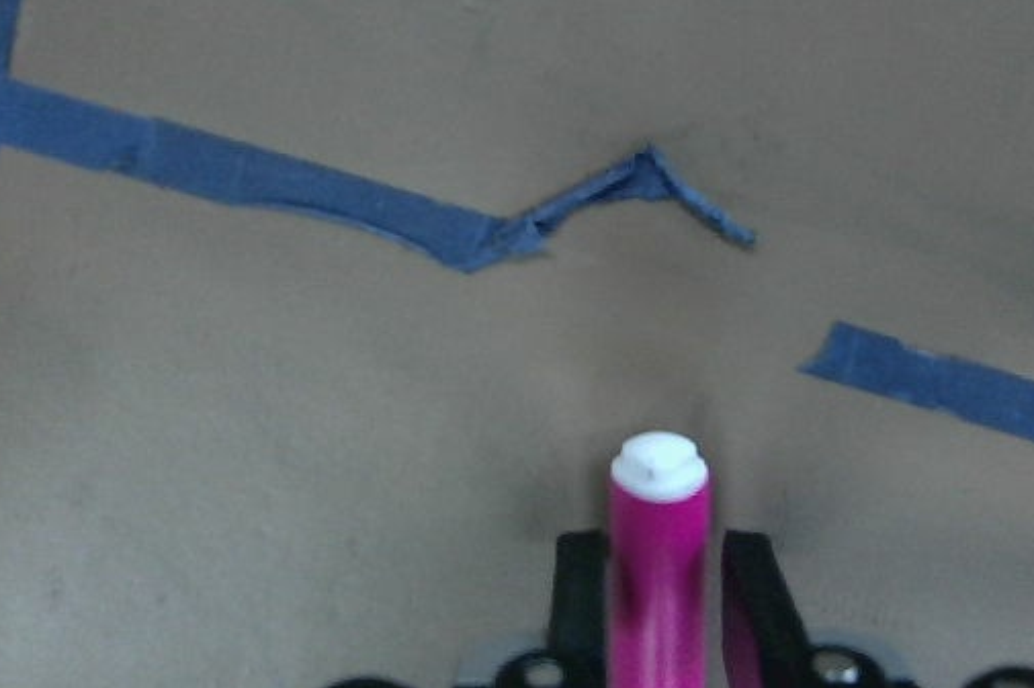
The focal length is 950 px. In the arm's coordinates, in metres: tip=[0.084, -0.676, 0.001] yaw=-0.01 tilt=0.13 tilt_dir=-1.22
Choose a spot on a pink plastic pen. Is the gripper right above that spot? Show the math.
Pink plastic pen: at (662, 662)
Where the gripper would land: (665, 601)
Error right in the picture ≈ -0.002 m
Error up in the picture ≈ -0.002 m
Picture right, in the arm's axes = (cos(yaw), sin(yaw)) = (cos(-0.01), sin(-0.01)) = (1.000, -0.010)
Picture up, in the arm's axes = (-sin(yaw), cos(yaw)) = (0.010, 1.000)
Move = error right × picture right + error up × picture up = -0.002 × (1.000, -0.010) + (-0.002) × (0.010, 1.000) = (-0.002, -0.002) m
Target = tip + move = (0.084, -0.676) + (-0.002, -0.002) = (0.082, -0.678) m
Length of the move = √((-0.002)² + (-0.002)²) = 0.003 m
Lined up (within 0.02 m)? 0.003 < 0.02, so yes
